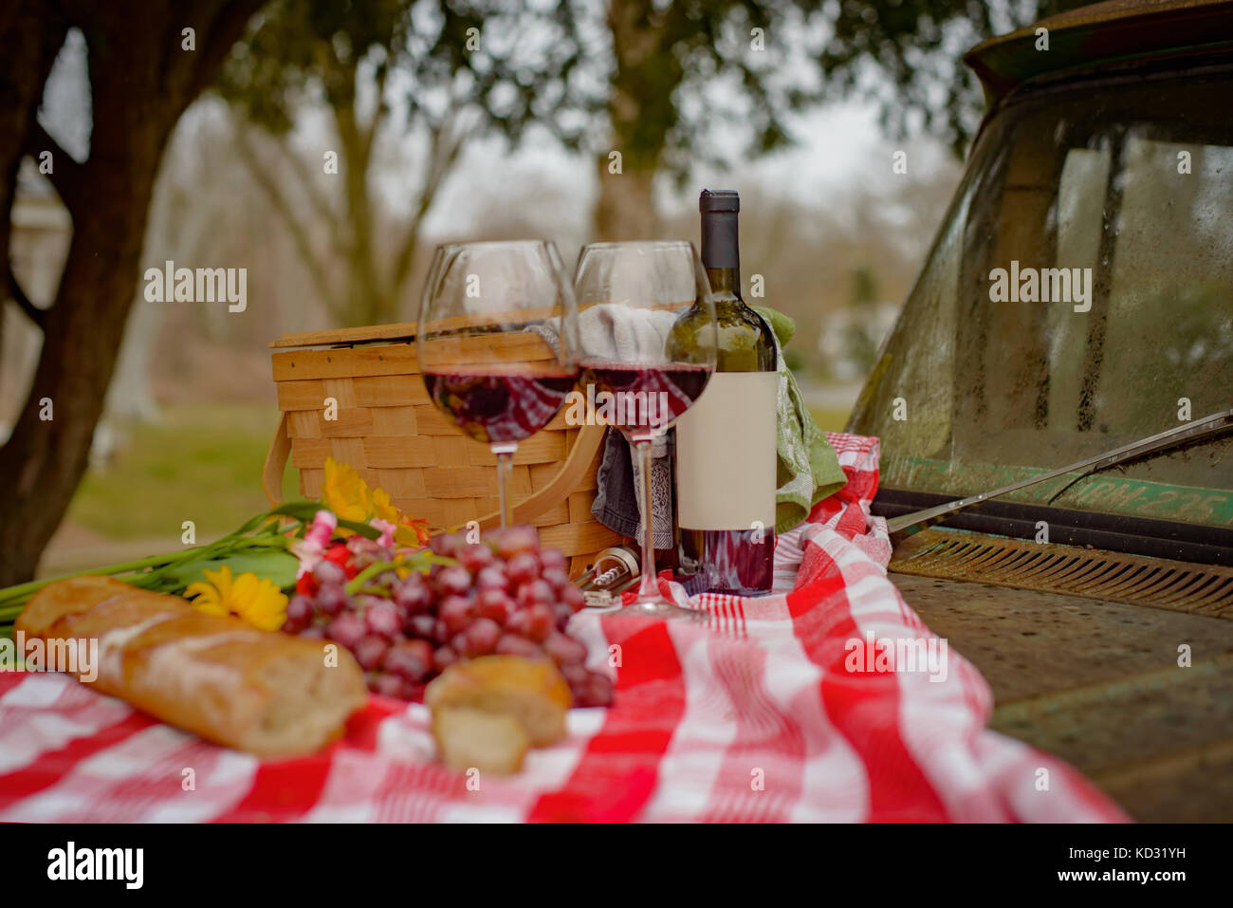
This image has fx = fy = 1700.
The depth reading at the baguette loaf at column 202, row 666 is 0.963 metres.
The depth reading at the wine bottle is 1.223 metres.
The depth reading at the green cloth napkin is 1.363 metres.
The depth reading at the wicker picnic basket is 1.355 metres.
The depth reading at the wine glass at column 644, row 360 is 1.123 metres.
